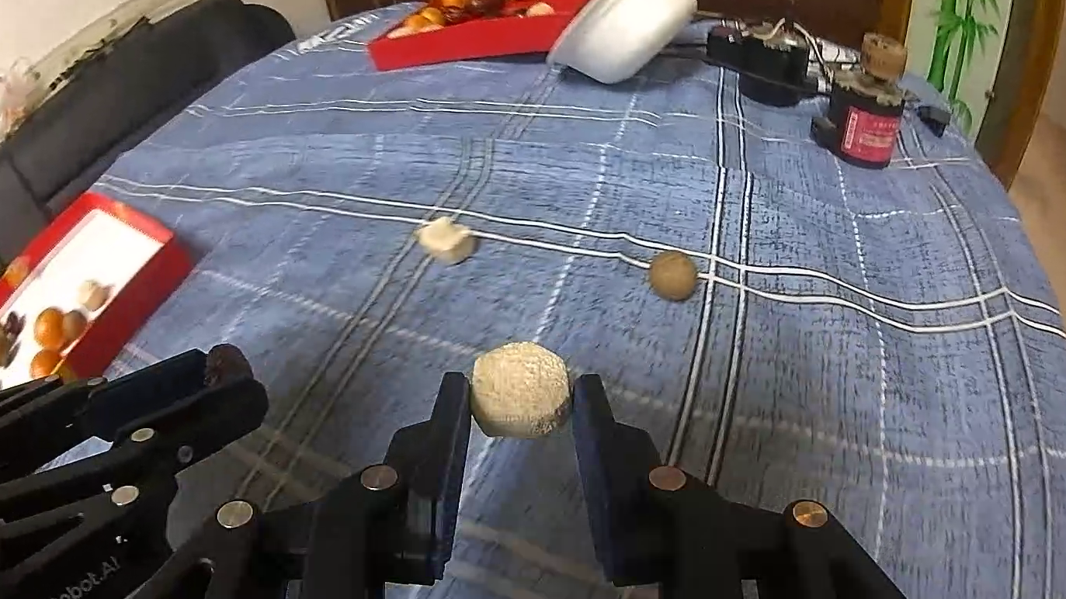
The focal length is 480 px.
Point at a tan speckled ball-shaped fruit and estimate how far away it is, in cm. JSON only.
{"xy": [673, 275], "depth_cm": 19.5}
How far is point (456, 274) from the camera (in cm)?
23.2
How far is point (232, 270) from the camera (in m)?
0.26
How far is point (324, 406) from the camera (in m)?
0.18
